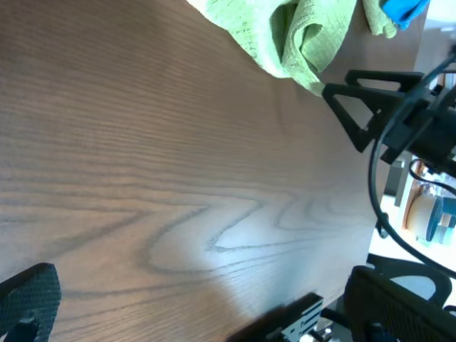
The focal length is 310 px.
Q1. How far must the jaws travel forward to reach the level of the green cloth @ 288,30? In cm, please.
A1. 29.4

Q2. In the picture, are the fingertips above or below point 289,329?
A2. above

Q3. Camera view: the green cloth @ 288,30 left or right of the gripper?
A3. right

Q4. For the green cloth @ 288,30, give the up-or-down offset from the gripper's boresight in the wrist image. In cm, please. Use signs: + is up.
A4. 6.1

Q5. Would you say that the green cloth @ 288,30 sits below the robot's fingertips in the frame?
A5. no

